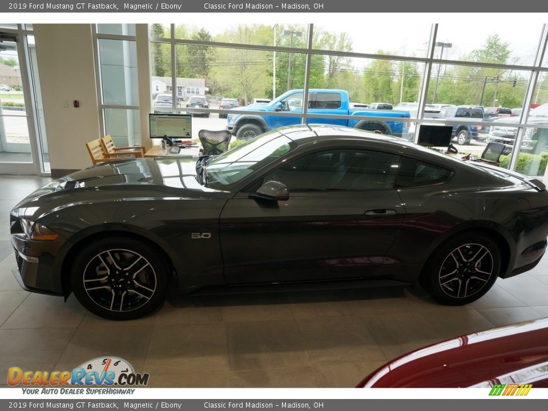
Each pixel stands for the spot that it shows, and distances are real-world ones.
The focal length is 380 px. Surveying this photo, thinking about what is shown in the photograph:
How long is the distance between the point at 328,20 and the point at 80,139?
196 inches

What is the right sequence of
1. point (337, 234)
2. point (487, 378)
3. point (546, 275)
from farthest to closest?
1. point (546, 275)
2. point (337, 234)
3. point (487, 378)

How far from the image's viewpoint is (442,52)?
7543 millimetres

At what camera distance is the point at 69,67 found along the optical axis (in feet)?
20.5

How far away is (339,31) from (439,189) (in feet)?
17.8

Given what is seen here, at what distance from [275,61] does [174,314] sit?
5.78 meters

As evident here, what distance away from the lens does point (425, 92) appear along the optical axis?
25.2ft

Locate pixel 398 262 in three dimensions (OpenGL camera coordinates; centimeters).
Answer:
(91, -42, -278)

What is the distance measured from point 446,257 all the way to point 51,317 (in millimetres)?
2896

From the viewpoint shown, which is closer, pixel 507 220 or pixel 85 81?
pixel 507 220

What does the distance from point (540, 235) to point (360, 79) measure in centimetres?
534

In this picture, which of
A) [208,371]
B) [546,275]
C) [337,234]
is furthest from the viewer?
[546,275]

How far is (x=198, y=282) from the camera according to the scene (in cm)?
257

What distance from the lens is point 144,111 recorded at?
21.9 ft

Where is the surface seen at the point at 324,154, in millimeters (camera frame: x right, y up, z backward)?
(362, 362, -2705)

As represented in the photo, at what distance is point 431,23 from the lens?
734cm

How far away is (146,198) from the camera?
2.47 m

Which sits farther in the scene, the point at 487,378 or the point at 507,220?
the point at 507,220

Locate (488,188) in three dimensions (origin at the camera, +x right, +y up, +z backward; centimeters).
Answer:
(164, 13, -287)

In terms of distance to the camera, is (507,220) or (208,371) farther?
(507,220)

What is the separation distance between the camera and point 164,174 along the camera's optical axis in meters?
2.91

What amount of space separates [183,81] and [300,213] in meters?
5.52

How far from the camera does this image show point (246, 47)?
7.05 meters
